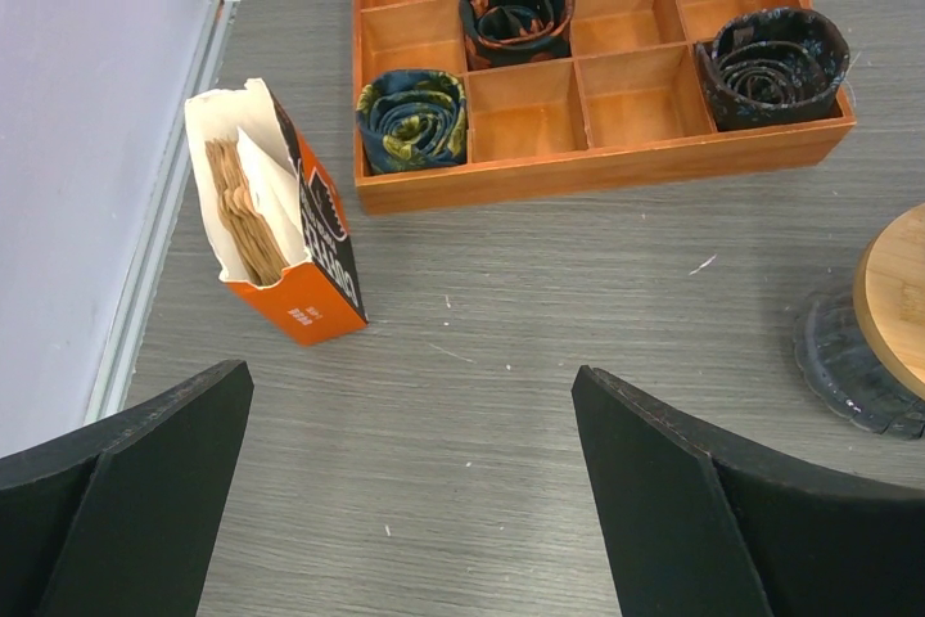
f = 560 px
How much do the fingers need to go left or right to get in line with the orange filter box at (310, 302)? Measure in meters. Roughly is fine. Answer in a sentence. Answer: For the fingers to line up with the orange filter box at (310, 302), the hand should shift 0.06 m left.
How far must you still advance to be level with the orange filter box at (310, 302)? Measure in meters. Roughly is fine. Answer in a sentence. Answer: Along the tool axis, the orange filter box at (310, 302) sits beyond the tool tip by 0.14 m.
